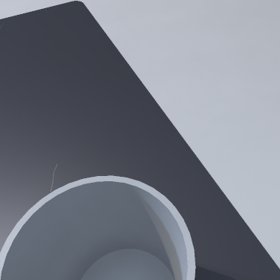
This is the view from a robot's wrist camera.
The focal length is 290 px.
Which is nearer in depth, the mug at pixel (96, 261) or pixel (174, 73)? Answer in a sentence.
The closer one is the mug at pixel (96, 261).
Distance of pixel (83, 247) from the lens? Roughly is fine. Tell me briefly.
Around 0.18 metres.
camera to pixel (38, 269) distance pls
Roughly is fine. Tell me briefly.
Estimated at 0.14 metres.
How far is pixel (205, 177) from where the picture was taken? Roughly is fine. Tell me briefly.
0.25 metres.
